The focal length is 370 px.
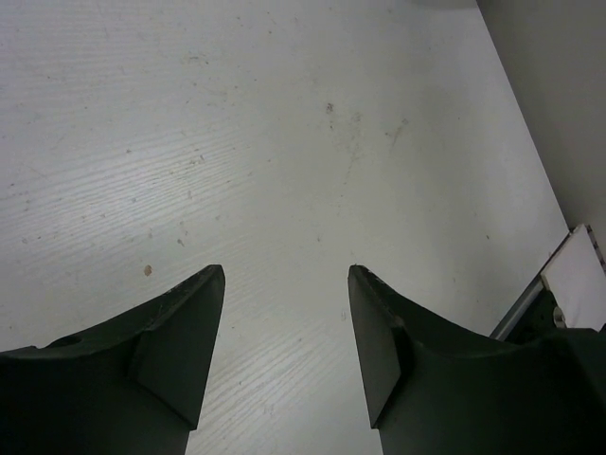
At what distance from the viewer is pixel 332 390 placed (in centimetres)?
26.0

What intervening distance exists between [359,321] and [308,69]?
0.245 m

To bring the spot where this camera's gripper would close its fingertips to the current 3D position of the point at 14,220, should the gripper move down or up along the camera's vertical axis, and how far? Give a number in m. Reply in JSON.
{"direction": "up", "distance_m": 0.023}

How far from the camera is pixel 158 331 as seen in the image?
8.4 centimetres

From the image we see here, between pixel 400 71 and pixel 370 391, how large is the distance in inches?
14.09

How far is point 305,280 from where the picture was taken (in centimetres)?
26.4

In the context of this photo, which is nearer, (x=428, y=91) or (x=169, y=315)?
(x=169, y=315)

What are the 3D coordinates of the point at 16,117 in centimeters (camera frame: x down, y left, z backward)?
(-5.8, 14.0, -18.3)

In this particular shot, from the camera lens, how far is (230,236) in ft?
0.779

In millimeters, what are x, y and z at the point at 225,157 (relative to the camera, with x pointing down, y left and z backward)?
(-50, 47, -247)

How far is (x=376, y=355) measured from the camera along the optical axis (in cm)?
10.1

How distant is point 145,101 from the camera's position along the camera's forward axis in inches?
8.75

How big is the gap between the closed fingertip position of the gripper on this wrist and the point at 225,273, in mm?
91

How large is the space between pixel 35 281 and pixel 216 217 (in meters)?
0.101

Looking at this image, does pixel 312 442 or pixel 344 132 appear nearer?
pixel 312 442

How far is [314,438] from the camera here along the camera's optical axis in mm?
245

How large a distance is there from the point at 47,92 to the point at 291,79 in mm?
169

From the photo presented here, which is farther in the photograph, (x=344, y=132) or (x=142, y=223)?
(x=344, y=132)

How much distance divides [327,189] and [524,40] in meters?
0.473

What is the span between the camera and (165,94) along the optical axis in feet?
0.756

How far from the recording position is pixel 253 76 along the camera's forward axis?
27.2 cm

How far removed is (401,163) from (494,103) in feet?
0.804

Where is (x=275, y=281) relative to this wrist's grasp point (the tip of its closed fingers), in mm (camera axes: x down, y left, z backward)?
(16, 9, -101)

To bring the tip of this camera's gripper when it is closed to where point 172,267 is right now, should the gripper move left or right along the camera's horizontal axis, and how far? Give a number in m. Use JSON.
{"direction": "left", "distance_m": 0.066}

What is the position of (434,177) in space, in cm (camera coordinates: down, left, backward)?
(-5.7, -14.3, -38.1)

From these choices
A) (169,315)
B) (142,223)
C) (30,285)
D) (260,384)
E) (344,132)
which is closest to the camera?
(169,315)

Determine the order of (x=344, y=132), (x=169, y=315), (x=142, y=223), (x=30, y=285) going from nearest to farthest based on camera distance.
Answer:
(x=169, y=315), (x=30, y=285), (x=142, y=223), (x=344, y=132)
